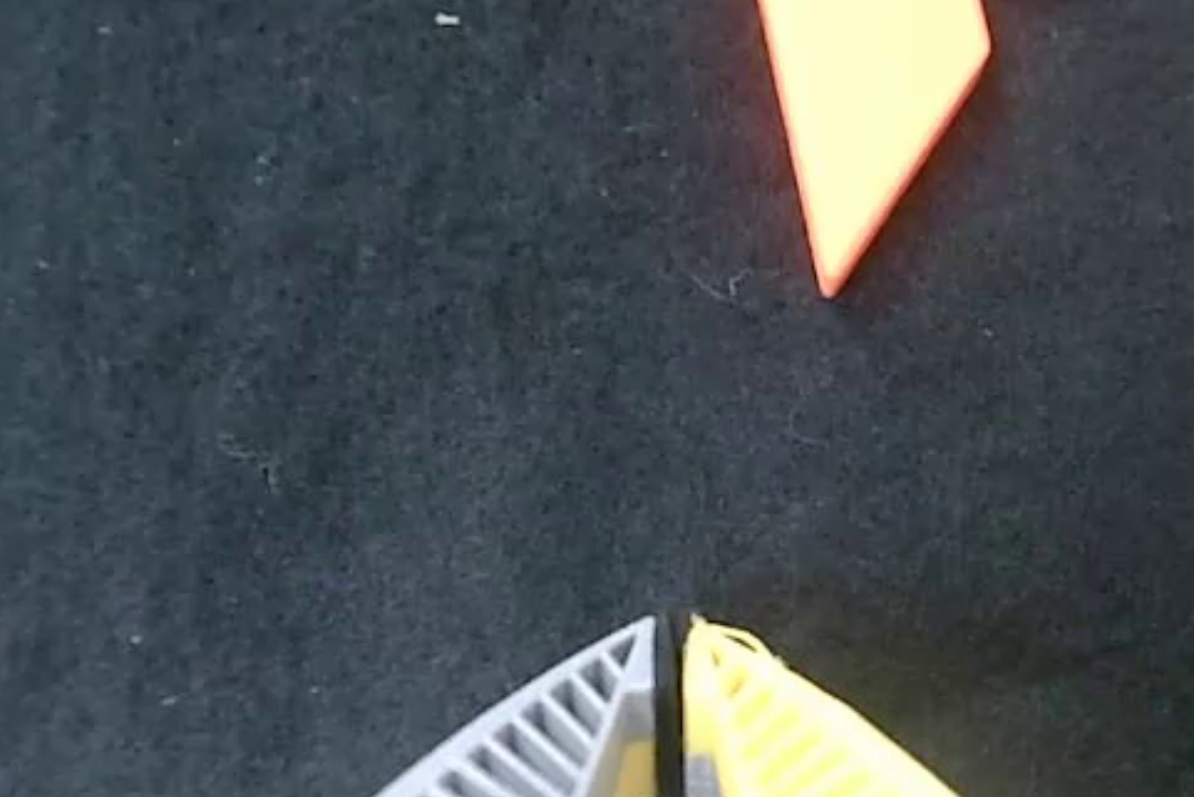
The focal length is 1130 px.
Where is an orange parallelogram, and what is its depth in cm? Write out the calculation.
Pixel: (870, 60)
Edges: (781, 99), (990, 56)
Apparent span = √((990 - 781)² + (99 - 56)²) = 213 px
Physical span ≈ 2.4 cm
Distance = focal length × physical span / apparent span = 1130 × 2.4 / 213 = 12.7 cm
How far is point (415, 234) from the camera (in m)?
0.14
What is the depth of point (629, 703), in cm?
11.2
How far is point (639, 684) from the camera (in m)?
0.11
